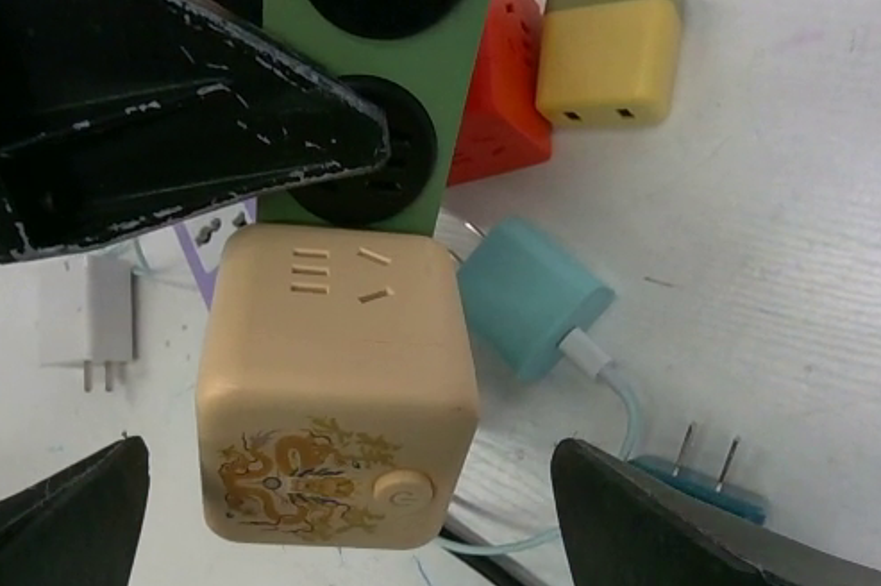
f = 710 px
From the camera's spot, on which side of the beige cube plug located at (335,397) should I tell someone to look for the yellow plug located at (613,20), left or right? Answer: right
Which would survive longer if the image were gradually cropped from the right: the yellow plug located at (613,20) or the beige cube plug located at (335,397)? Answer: the beige cube plug
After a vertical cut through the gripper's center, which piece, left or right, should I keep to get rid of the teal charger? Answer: left
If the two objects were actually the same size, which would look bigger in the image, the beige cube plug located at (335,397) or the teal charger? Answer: the beige cube plug
